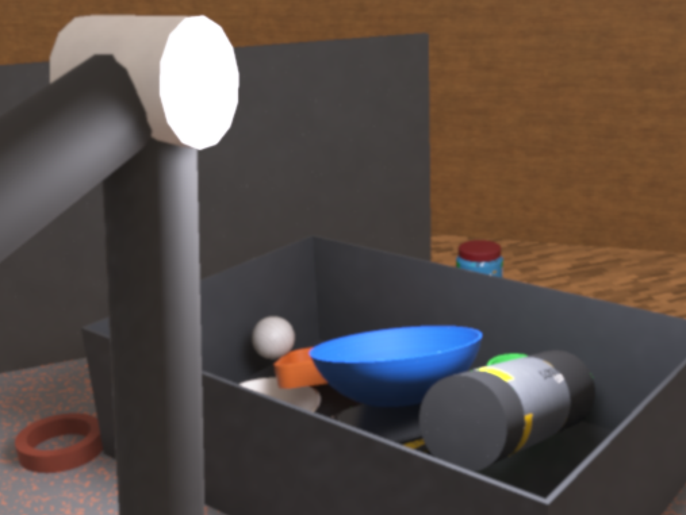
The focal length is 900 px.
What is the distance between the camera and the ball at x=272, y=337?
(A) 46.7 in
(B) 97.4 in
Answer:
(A) 46.7 in
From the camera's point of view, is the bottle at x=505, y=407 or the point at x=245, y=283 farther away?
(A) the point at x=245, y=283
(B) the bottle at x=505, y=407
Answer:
(A) the point at x=245, y=283
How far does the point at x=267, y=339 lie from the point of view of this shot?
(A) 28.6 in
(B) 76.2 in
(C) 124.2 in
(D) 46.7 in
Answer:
(D) 46.7 in
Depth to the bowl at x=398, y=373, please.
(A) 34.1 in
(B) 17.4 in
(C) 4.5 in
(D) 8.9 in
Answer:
(A) 34.1 in
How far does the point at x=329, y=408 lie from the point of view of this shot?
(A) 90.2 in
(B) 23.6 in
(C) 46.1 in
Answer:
(C) 46.1 in
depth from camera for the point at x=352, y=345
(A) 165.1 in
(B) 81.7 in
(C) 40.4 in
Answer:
(C) 40.4 in
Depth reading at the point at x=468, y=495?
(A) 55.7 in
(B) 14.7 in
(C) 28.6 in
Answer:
(C) 28.6 in
